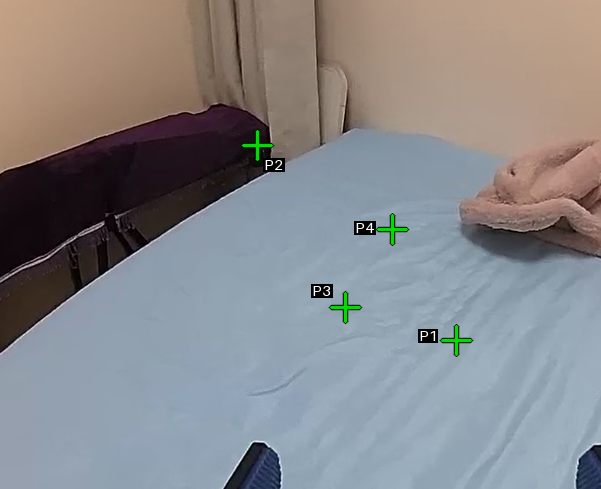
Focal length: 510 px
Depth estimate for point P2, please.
131 cm.

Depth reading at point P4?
85 cm.

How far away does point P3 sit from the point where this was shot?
70 cm.

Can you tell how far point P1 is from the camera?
61 cm.

